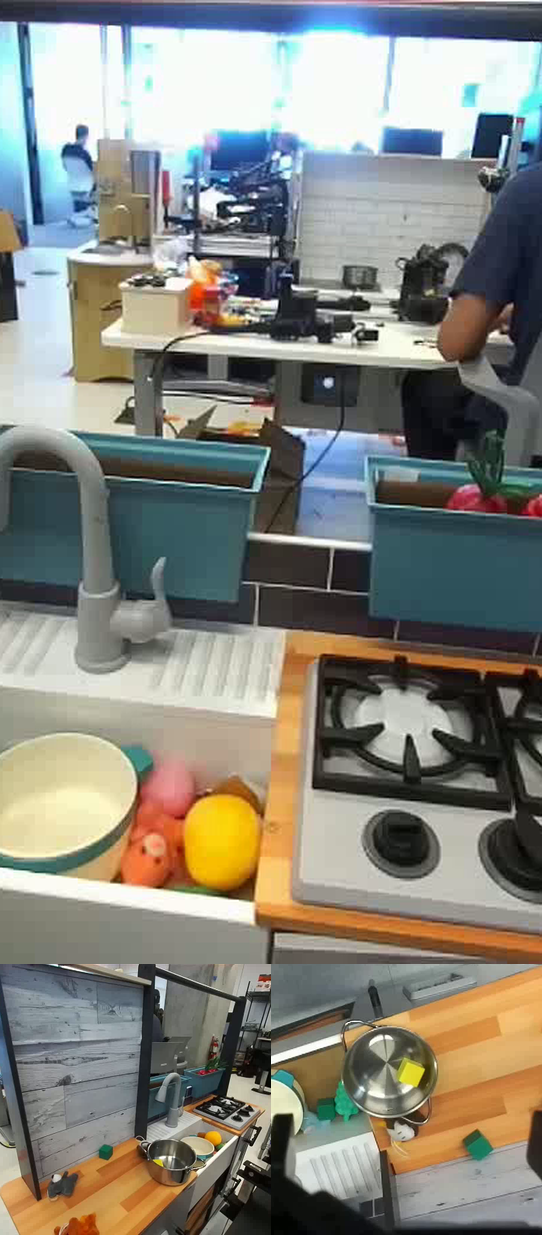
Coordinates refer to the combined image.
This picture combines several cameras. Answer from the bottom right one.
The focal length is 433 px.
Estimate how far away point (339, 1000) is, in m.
1.255
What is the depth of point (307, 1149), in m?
0.707
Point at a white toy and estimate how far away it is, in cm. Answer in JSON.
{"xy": [400, 1130], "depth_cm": 67.1}
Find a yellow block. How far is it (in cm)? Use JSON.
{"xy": [410, 1072], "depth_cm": 63.3}
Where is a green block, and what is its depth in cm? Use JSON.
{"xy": [477, 1144], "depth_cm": 68.6}
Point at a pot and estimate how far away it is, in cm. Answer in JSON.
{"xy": [377, 1077], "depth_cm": 66.2}
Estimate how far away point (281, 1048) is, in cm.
73.0
